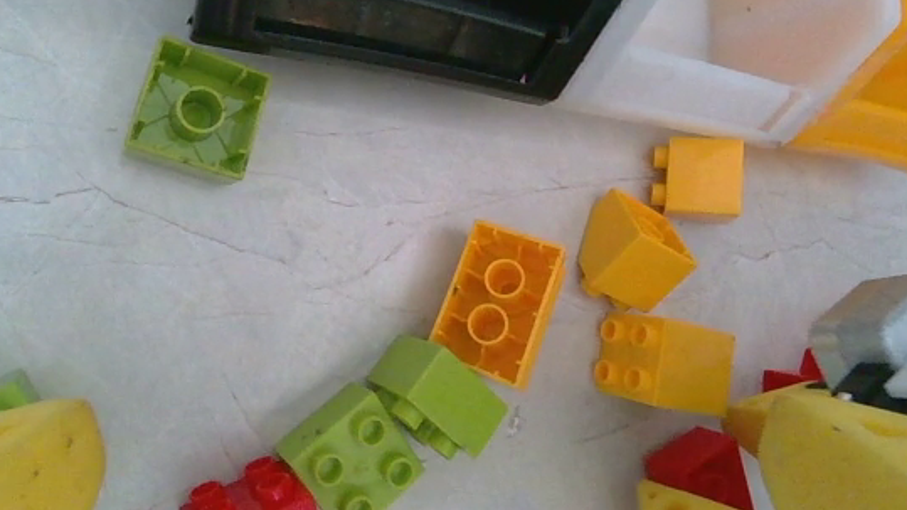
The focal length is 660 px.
Seen from behind a backlit sign showing this photo, does the orange lego at column 660, row 361 appear to the right or left of the green lego at column 350, row 453?
left

Seen from the camera, does reaching the orange lego at column 660, row 361 from its left put the hand between the yellow-orange lego at column 495, row 313 and the orange lego at column 660, row 361?
yes

